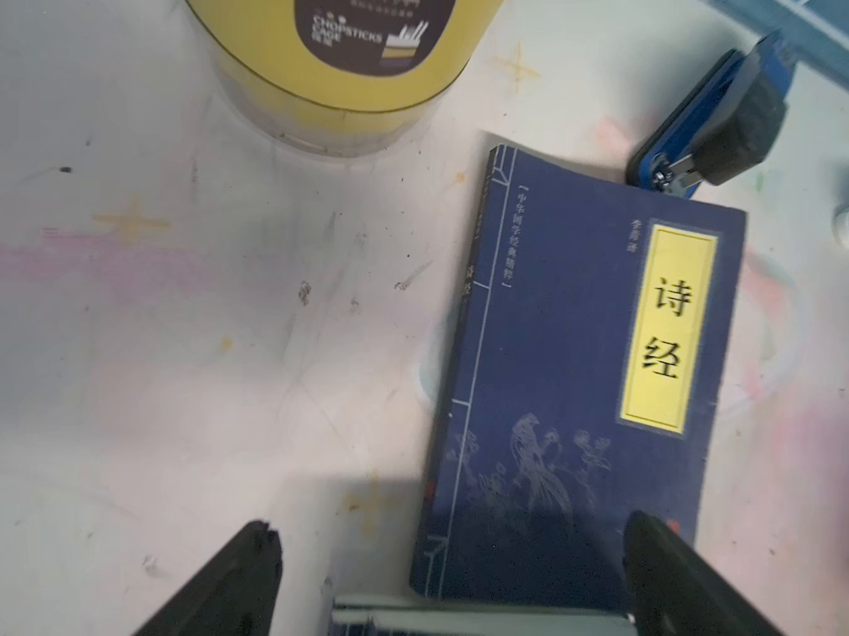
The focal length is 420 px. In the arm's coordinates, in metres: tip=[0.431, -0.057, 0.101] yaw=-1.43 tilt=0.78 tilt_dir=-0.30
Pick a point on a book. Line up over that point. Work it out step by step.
Book: at (601, 276)
Going straight down, the gripper lands at: (370, 461)
Error right in the picture ≈ 0.106 m
Error up in the picture ≈ 0.075 m
Picture right, in the arm's axes = (cos(yaw), sin(yaw)) = (cos(-1.43), sin(-1.43)) = (0.140, -0.990)
Picture up, in the arm's axes = (-sin(yaw), cos(yaw)) = (0.990, 0.140)
Move = error right × picture right + error up × picture up = 0.106 × (0.140, -0.990) + 0.075 × (0.990, 0.140) = (0.089, -0.094) m
Goal = tip + move = (0.431, -0.057) + (0.089, -0.094) = (0.520, -0.151) m
Distance to move = √(0.089² + (-0.094)²) = 0.129 m
Already lined up (within 0.02 m)? 0.129 ≥ 0.02, so no
